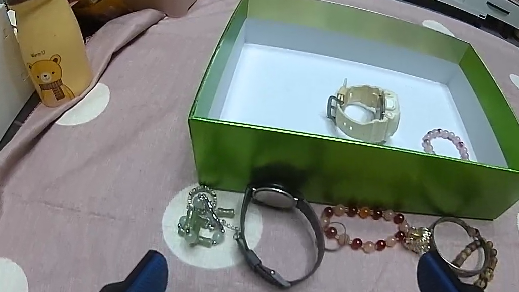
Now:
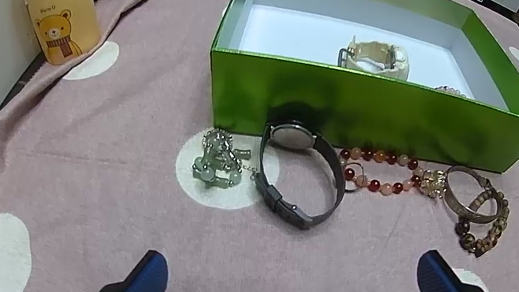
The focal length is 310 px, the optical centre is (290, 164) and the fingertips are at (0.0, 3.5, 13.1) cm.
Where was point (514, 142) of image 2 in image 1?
[508, 190]
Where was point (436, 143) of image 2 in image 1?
[425, 194]
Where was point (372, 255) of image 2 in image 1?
out of view
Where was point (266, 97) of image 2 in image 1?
[250, 157]
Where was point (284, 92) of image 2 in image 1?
[267, 152]
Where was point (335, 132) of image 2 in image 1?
[319, 189]
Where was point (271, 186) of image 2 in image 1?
[250, 250]
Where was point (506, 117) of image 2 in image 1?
[499, 172]
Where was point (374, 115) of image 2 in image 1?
[360, 173]
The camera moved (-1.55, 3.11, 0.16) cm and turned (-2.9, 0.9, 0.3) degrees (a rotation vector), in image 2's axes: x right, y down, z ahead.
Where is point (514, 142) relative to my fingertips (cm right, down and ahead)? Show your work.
In image 1: (508, 190)
Lens distortion: too large to triangulate
Estimated depth: about 21.5 cm
Right of the camera: about 19.3 cm
Down from the camera: about -1.9 cm
Offset = (right, down, depth) - fingertips = (19.3, -1.9, 21.5) - (0.0, 3.5, 13.1) = (19.3, -5.4, 8.4) cm
Would closing now pinch that exact spot? no
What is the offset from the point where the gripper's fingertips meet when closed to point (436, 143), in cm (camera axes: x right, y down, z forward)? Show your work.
In image 1: (425, 194)
Lens distortion: too large to triangulate
Estimated depth: about 22.4 cm
Right of the camera: about 11.5 cm
Down from the camera: about -1.7 cm
Offset = (right, down, depth) - fingertips = (11.5, -1.7, 22.4) - (0.0, 3.5, 13.1) = (11.5, -5.2, 9.3) cm
Would closing now pinch that exact spot? no
